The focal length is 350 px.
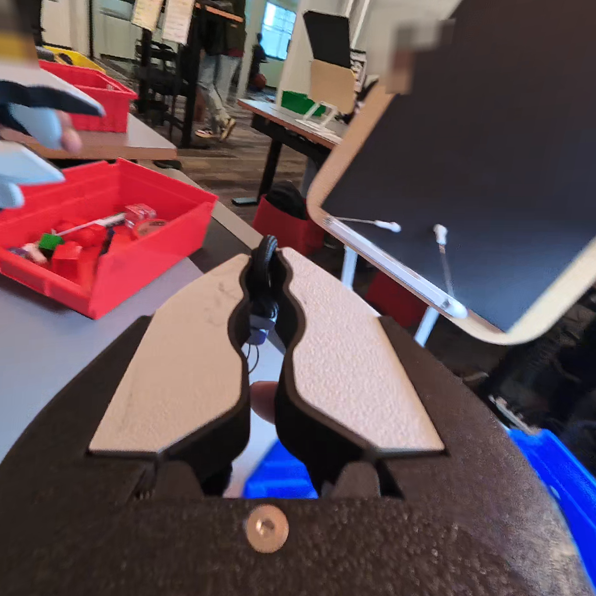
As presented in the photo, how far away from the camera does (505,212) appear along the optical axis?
1.274 ft

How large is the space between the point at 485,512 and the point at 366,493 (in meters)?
0.018

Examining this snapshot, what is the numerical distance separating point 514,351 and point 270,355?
3.637 feet

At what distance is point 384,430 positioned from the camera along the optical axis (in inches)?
2.74

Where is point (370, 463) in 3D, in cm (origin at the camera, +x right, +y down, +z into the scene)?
(1.2, 2.9, 6.5)

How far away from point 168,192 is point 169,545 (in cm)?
65.3

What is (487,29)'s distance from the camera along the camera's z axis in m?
0.421

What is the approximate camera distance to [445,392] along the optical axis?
0.078m

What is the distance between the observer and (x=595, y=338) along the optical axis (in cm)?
179.7

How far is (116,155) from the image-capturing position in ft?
2.636

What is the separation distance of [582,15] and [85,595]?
1.840 ft

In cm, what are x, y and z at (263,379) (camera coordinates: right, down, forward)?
(-4.6, 10.0, 44.5)

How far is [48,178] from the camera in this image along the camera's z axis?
183 millimetres

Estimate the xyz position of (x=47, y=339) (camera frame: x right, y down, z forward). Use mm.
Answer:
(-294, 47, 389)

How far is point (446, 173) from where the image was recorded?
42.5 centimetres

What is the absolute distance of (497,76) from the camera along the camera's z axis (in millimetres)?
409
